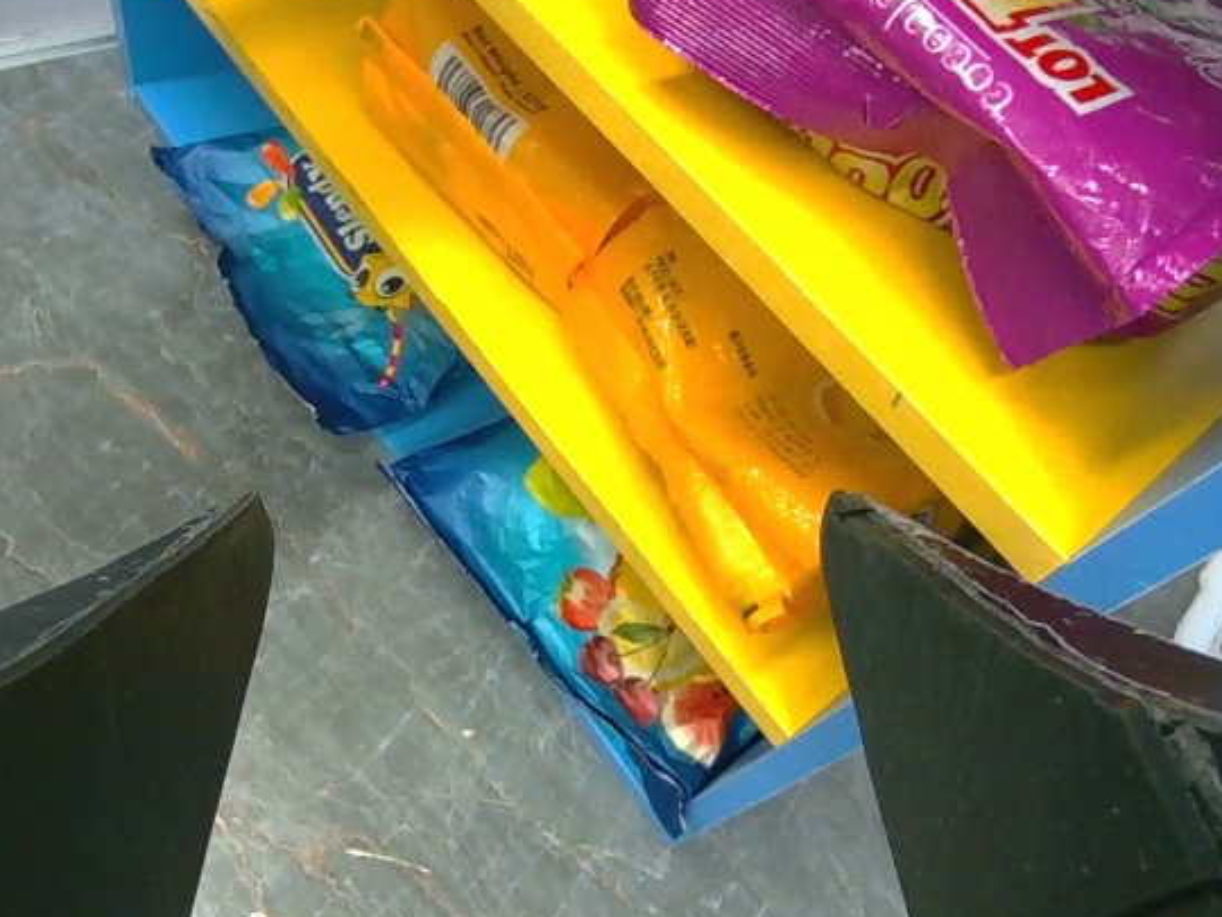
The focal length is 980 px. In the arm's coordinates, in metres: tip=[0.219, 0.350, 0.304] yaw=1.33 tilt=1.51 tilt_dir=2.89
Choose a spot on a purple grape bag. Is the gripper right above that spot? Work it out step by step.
Purple grape bag: pixel (1162, 37)
Where the gripper would land: (386, 871)
Error right in the picture ≈ 0.106 m
Error up in the picture ≈ 0.088 m
Picture right, in the arm's axes = (cos(yaw), sin(yaw)) = (cos(1.33), sin(1.33)) = (0.238, 0.971)
Picture up, in the arm's axes = (-sin(yaw), cos(yaw)) = (-0.971, 0.238)
Move = error right × picture right + error up × picture up = 0.106 × (0.238, 0.971) + 0.088 × (-0.971, 0.238) = (-0.060, 0.124) m
New position = tip + move = (0.219, 0.350) + (-0.060, 0.124) = (0.159, 0.474) m
Distance to move = √((-0.060)² + 0.124²) = 0.138 m
Lined up (within 0.02 m)? 0.138 ≥ 0.02, so no
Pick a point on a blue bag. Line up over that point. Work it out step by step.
Blue bag: pixel (356, 345)
Where the gripper would land: (386, 871)
Error right in the picture ≈ -0.041 m
Error up in the picture ≈ 0.216 m
Picture right, in the arm's axes = (cos(yaw), sin(yaw)) = (cos(1.33), sin(1.33)) = (0.238, 0.971)
Picture up, in the arm's axes = (-sin(yaw), cos(yaw)) = (-0.971, 0.238)
Move = error right × picture right + error up × picture up = -0.041 × (0.238, 0.971) + 0.216 × (-0.971, 0.238) = (-0.219, 0.012) m
New position = tip + move = (0.219, 0.350) + (-0.219, 0.012) = (0.000, 0.362) m
Distance to move = √((-0.219)² + 0.012²) = 0.219 m
Lined up already (within 0.02 m)? 0.219 ≥ 0.02, so no
